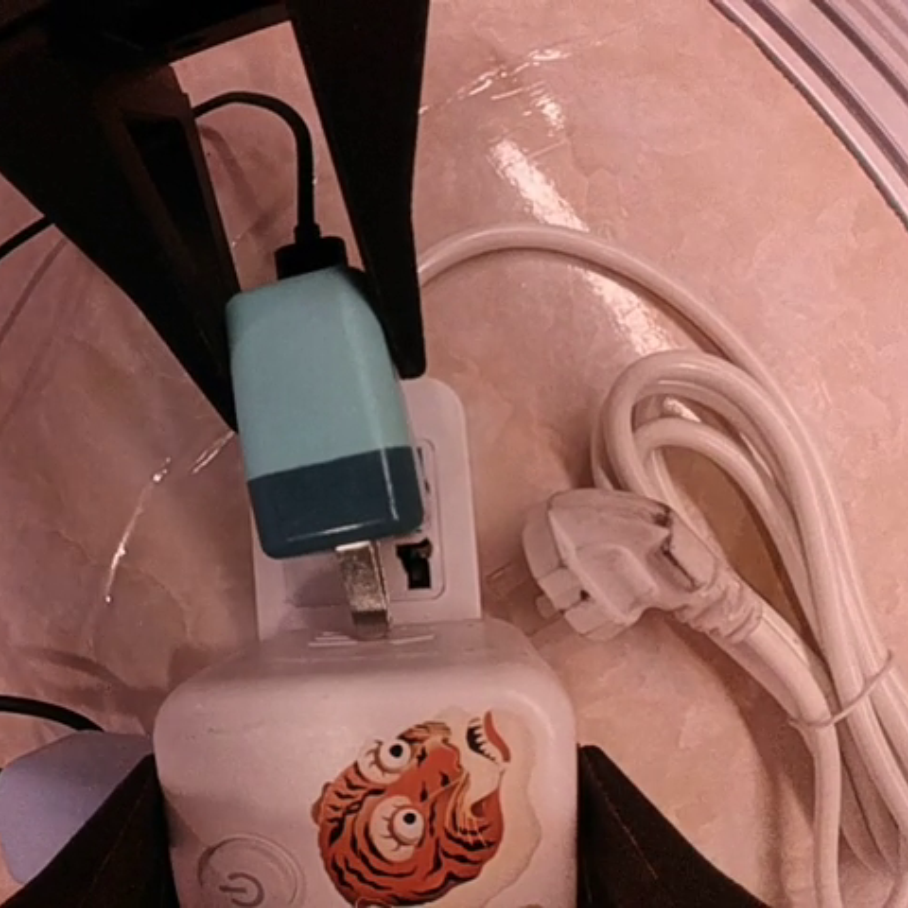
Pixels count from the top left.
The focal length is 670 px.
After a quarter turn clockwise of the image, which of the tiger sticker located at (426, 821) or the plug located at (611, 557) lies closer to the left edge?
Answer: the tiger sticker
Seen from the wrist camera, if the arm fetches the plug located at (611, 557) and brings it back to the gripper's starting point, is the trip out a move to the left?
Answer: no
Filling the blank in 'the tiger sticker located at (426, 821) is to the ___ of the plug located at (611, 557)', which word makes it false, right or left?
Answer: right
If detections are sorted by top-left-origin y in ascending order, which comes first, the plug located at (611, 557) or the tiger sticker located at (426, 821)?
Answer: the plug
